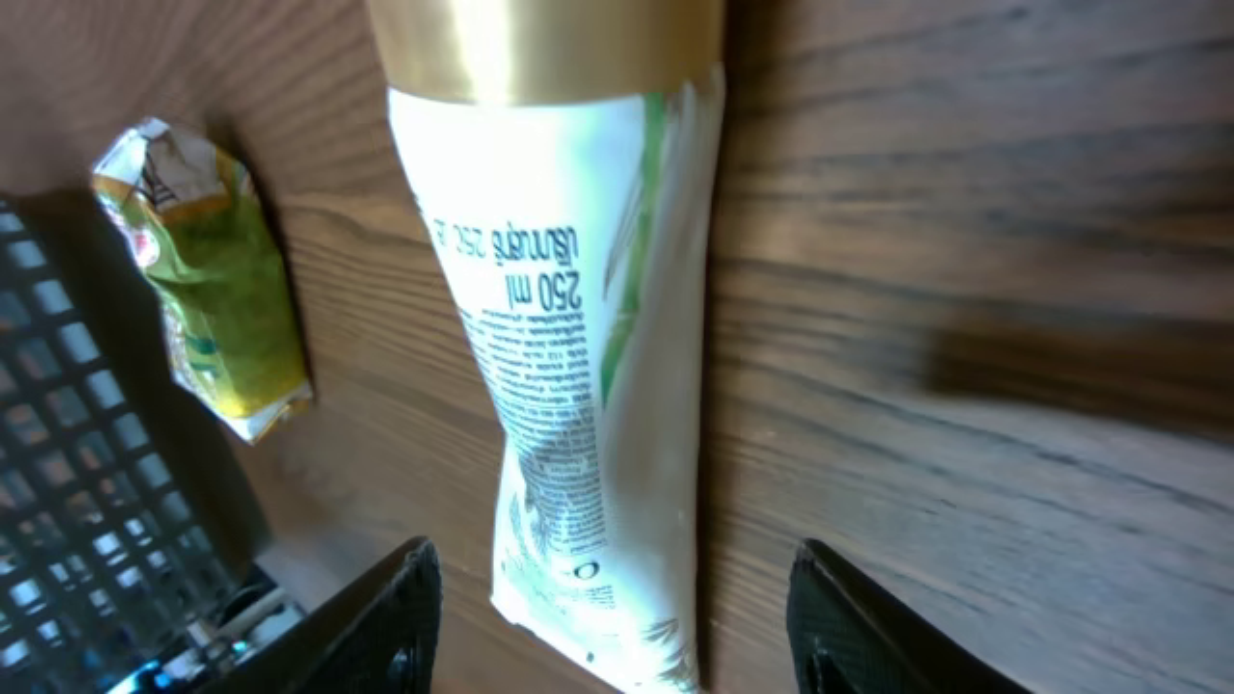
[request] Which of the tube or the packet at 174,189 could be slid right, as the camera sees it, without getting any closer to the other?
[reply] the tube
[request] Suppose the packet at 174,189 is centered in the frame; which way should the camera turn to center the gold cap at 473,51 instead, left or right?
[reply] right
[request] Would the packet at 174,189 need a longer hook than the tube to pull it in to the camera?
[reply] yes
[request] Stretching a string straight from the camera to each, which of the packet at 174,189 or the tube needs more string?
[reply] the packet
